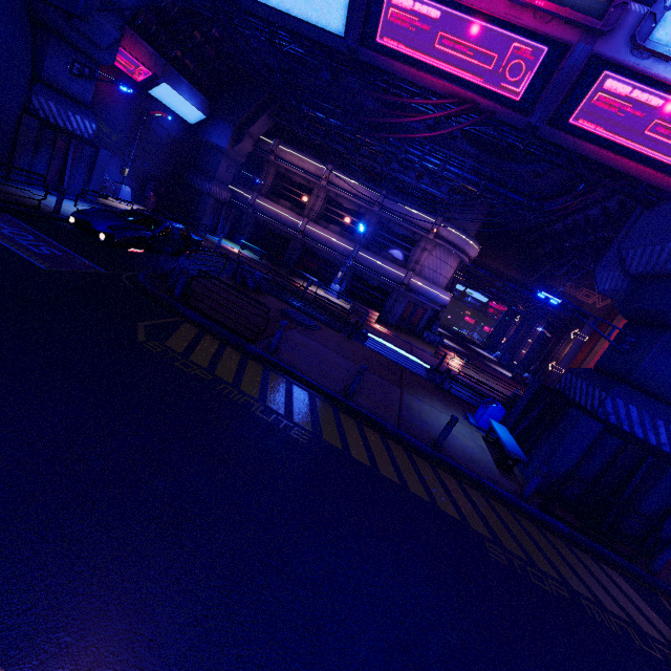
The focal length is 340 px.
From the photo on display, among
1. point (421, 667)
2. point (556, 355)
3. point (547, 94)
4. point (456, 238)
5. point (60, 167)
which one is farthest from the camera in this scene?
point (556, 355)

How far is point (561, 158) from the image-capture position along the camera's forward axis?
10.8 meters

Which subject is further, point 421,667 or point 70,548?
point 421,667

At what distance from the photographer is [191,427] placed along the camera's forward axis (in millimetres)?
5875

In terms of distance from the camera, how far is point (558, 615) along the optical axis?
5.88 meters

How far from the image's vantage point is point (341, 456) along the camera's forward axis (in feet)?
23.8

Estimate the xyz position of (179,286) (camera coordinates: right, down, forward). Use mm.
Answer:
(-4894, -1533, 10547)

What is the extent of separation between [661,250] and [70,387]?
1499 cm

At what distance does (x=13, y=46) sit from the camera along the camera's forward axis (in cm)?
1209

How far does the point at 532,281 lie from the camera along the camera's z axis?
3297 centimetres

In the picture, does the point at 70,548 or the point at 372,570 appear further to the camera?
the point at 372,570

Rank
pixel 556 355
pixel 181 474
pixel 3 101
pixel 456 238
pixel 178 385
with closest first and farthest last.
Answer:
pixel 181 474 → pixel 178 385 → pixel 3 101 → pixel 456 238 → pixel 556 355

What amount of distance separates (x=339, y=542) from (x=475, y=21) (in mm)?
10601

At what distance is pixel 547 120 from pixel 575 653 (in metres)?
10.4

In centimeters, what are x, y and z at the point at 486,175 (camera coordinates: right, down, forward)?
(844, -891, 1869)

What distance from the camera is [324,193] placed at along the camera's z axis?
28.3 meters

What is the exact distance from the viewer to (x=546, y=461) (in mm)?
10000

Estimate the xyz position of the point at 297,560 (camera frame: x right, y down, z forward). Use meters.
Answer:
(-0.51, 3.01, 4.48)

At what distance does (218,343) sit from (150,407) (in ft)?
12.7

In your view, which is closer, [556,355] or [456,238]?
[456,238]

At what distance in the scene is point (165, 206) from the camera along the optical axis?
86.8 ft

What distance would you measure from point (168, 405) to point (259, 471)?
2.09m

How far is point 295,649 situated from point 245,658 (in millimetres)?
545
